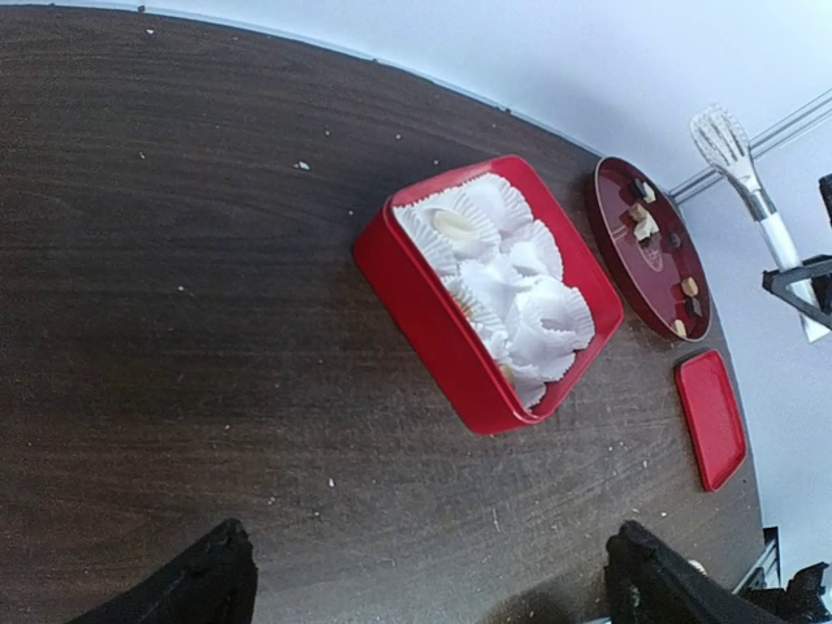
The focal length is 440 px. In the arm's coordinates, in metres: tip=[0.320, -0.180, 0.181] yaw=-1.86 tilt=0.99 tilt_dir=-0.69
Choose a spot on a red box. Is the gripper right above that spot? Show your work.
Red box: pixel (408, 286)
Where the gripper would land: (278, 528)
Error right in the picture ≈ 0.060 m
Error up in the picture ≈ 0.158 m
Picture right, in the arm's axes = (cos(yaw), sin(yaw)) = (cos(-1.86), sin(-1.86)) = (-0.285, -0.958)
Picture up, in the arm's axes = (-sin(yaw), cos(yaw)) = (0.958, -0.285)
Move = error right × picture right + error up × picture up = 0.060 × (-0.285, -0.958) + 0.158 × (0.958, -0.285) = (0.134, -0.103) m
Target = tip + move = (0.320, -0.180) + (0.134, -0.103) = (0.454, -0.283) m
Length of the move = √(0.134² + (-0.103)²) = 0.169 m
Lined up (within 0.02 m)? 0.169 ≥ 0.02, so no
